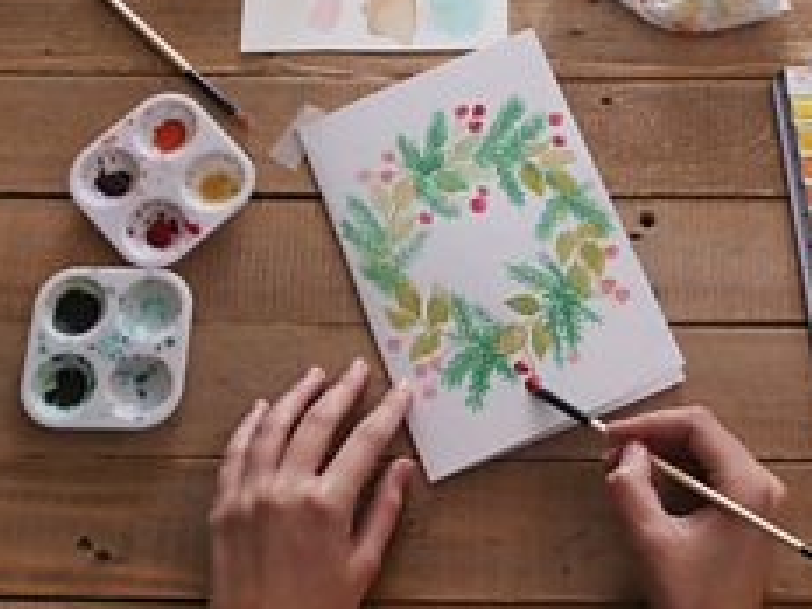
Distance between the paintbrush located at (687, 477) and the white sketchbook page located at (488, 257) please 0.171 meters
Distance between the spot at pixel (250, 495) and the spot at pixel (43, 519) please 0.116 meters
Distance between the spot at pixel (603, 99) and the spot at pixel (701, 337) please 0.149 meters
